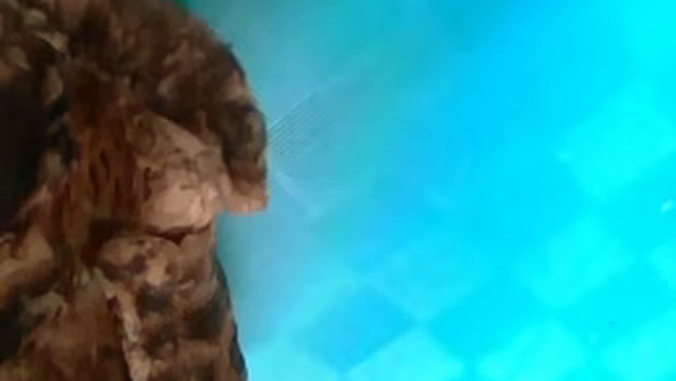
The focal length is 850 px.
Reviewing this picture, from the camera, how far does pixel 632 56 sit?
0.312ft

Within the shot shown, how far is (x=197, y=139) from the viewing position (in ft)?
0.237

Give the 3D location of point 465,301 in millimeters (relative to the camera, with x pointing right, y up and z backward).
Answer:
(15, -14, -112)

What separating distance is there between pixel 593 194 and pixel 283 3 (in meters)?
0.047

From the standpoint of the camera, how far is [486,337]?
0.385 feet

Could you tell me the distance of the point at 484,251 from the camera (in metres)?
0.107

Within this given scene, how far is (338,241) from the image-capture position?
0.328ft

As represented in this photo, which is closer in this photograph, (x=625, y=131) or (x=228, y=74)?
(x=228, y=74)

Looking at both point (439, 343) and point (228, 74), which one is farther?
point (439, 343)

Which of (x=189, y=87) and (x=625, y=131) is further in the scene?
(x=625, y=131)

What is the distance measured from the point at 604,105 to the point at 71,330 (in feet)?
0.200

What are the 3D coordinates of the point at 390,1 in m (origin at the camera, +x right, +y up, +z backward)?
(0.005, 0.018, -0.083)

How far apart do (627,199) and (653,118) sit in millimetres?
11

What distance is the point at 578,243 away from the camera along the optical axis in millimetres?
110

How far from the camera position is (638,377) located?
5.17 inches

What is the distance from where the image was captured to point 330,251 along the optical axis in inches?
3.97

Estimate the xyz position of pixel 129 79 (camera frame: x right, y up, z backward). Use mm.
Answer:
(-18, 10, -71)

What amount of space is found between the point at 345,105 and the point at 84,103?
28 mm

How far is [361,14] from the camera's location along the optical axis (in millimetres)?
83

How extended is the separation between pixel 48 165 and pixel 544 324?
7.2 centimetres

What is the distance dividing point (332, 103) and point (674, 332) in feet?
0.216
